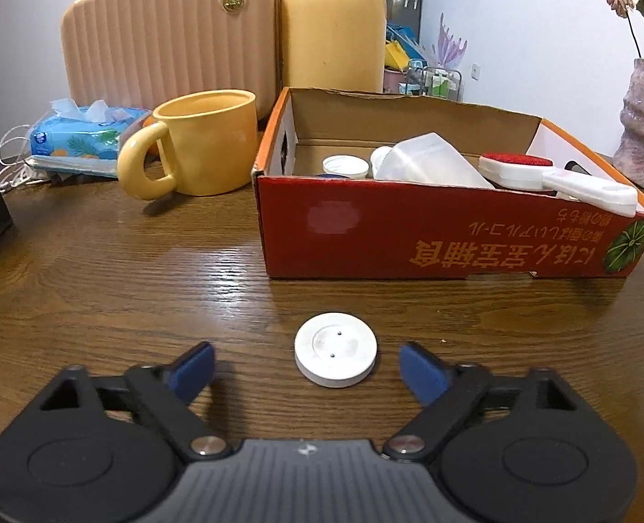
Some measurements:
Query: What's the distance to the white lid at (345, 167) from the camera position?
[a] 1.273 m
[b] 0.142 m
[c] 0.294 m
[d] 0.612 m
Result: c
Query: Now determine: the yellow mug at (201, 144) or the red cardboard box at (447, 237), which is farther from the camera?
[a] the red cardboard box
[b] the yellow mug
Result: b
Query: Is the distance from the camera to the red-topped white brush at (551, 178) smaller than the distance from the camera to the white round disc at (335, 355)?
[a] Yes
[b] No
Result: b
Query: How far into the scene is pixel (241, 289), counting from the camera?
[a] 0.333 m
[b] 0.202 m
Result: b
